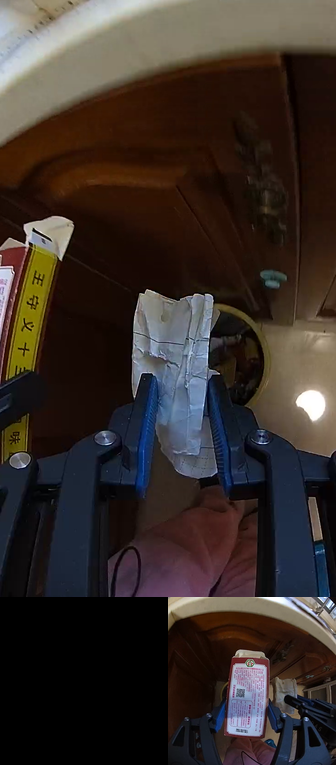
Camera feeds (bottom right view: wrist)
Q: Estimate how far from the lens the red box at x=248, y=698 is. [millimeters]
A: approx. 101 mm
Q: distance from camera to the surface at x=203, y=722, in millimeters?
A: approx. 61 mm
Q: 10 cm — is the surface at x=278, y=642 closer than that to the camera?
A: nope
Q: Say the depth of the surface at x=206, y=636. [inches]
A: approx. 6.5 in
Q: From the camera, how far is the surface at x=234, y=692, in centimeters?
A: approx. 10.3 cm
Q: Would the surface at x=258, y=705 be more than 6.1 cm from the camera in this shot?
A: yep
